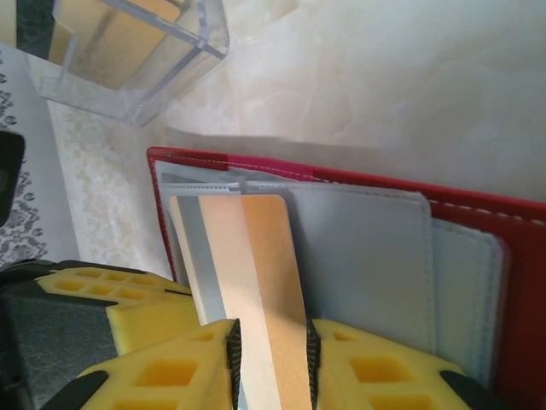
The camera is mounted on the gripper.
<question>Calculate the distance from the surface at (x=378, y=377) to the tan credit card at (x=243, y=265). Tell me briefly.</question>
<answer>Around 47 millimeters.</answer>
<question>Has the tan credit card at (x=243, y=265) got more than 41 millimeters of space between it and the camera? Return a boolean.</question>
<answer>true</answer>
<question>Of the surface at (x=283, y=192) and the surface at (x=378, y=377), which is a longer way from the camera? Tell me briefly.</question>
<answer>the surface at (x=283, y=192)</answer>
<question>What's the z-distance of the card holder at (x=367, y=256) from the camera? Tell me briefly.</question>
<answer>Roughly 82 millimeters from the viewpoint.</answer>
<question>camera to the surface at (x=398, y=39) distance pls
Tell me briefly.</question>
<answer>68 millimeters or so.</answer>
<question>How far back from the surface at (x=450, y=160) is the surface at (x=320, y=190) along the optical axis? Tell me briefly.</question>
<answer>Approximately 24 millimeters.</answer>
